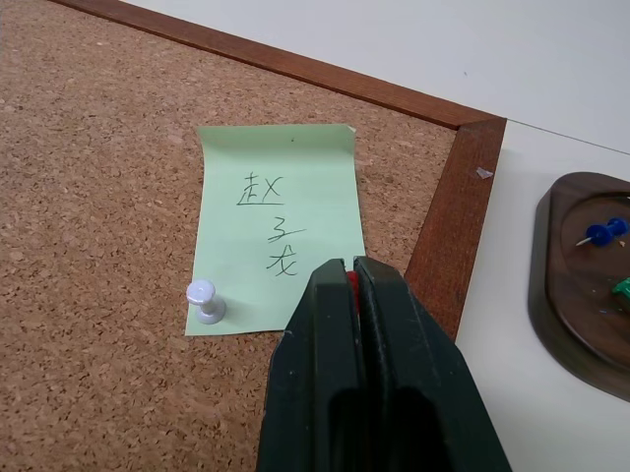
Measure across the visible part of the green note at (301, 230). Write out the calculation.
Real span ≈ 5.0 cm
Edges: (199, 230), (360, 230)
Apparent span = 360 − 199 = 161 px
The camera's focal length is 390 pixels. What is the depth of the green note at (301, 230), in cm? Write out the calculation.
Distance = focal length × real span ÷ apparent span = 390 × 5.0 ÷ 161 = 12.1 cm
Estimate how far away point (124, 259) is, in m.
0.11
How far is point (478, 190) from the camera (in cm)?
13.5
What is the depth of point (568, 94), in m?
0.21
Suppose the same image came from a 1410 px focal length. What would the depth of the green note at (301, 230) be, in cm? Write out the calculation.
Distance = focal length × real span ÷ apparent span = 1410 × 5.0 ÷ 161 = 43.8 cm
